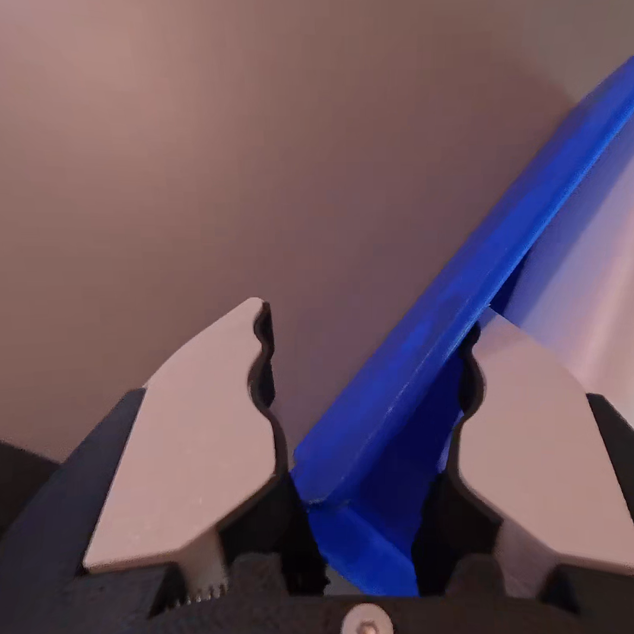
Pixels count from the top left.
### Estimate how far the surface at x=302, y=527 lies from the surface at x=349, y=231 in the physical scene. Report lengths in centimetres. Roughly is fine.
13 centimetres

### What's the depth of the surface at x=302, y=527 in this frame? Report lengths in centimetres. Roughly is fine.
17 centimetres

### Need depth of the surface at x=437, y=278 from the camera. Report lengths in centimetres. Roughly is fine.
20 centimetres

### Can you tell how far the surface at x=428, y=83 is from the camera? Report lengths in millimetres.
227 millimetres

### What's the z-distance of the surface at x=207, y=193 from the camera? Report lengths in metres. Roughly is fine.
0.19 metres

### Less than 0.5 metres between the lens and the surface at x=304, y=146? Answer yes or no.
yes

